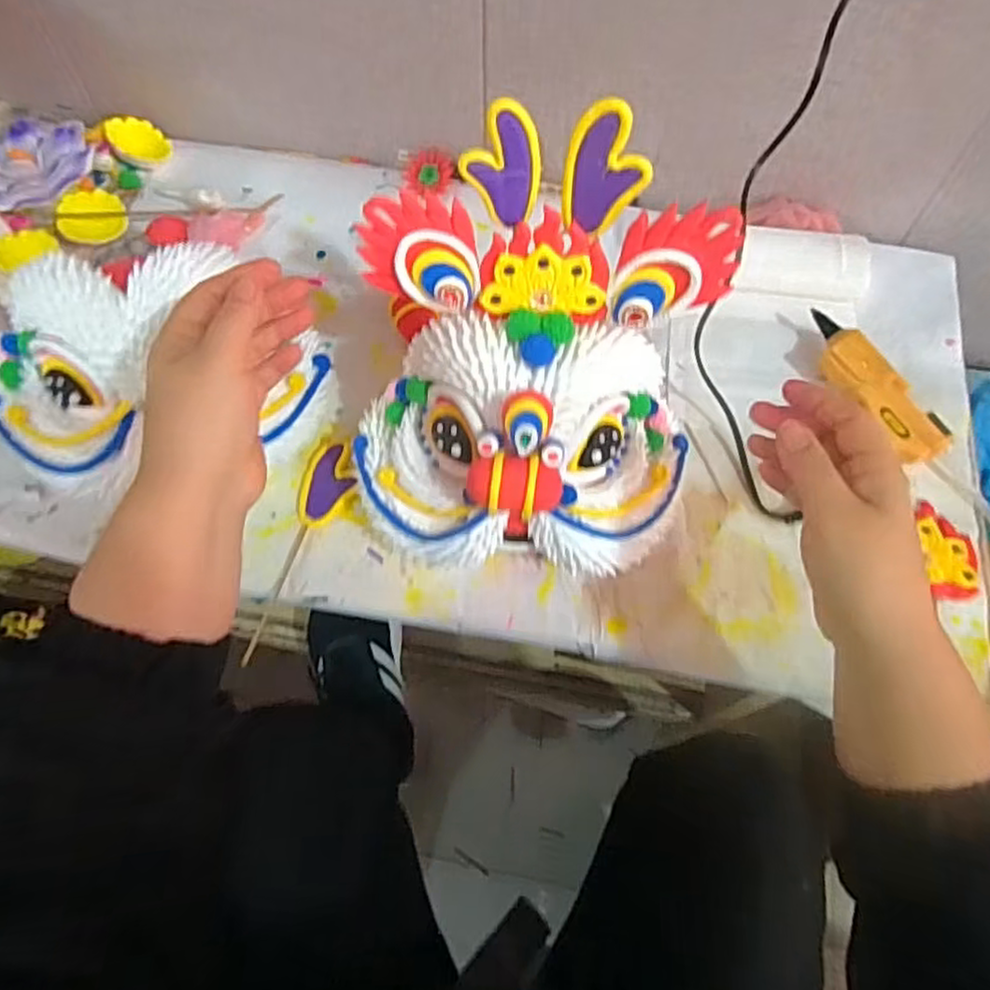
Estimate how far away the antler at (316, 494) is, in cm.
51.7
